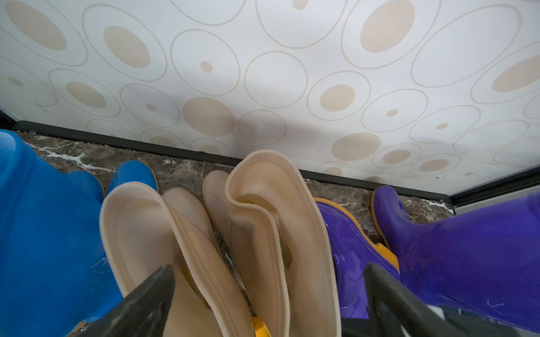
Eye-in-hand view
The TCP must translate sideways to align with the purple boot near column 469, row 257, by 31.0 cm right.
In the pointing direction, the distance still to close between the jaws and the purple boot near column 469, row 257 is 13.7 cm.
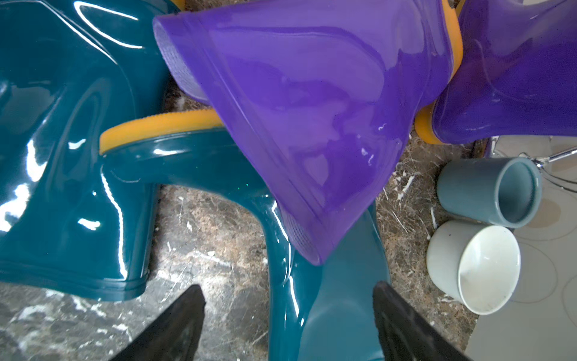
The TCP must translate sideways to align with the grey-blue cup near column 487, row 189, by 22.5 cm right.
In the pointing direction, the distance still to close between the jaws and the grey-blue cup near column 487, row 189 is 13.8 cm.
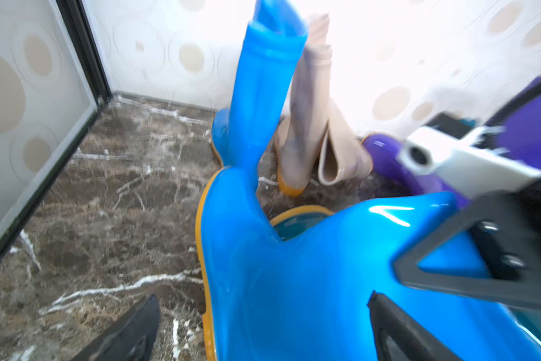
The TCP must translate sideways to align with the beige boot near column 301, row 129, by 6.0 cm right.
In the pointing direction, the distance still to close between the jaws and the beige boot near column 301, row 129 is 26.6 cm.
